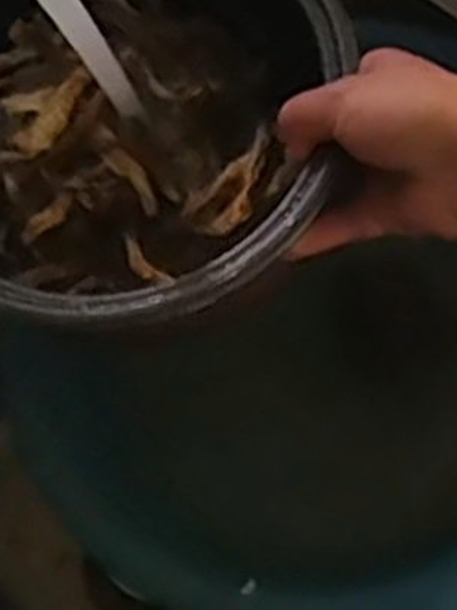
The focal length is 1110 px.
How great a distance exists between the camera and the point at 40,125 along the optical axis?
1.691ft

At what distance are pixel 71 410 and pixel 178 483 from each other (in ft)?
0.233

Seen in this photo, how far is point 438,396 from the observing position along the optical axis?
2.127 ft

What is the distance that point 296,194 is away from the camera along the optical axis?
17.14 inches

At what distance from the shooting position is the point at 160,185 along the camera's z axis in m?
0.519

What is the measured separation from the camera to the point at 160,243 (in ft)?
1.646

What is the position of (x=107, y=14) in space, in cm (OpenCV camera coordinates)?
(-5.8, -13.9, 52.9)

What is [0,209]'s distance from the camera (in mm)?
509

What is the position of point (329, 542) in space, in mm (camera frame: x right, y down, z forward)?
(57, 132, 627)

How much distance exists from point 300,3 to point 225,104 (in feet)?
0.218

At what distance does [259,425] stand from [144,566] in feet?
0.477

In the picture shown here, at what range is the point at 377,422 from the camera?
2.124 ft

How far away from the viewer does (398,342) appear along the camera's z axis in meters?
0.651

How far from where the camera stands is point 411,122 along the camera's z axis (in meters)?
0.385

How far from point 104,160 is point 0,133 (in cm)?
4.8

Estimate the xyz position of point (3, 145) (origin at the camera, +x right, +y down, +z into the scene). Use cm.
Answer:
(-10.2, -7.3, 51.4)
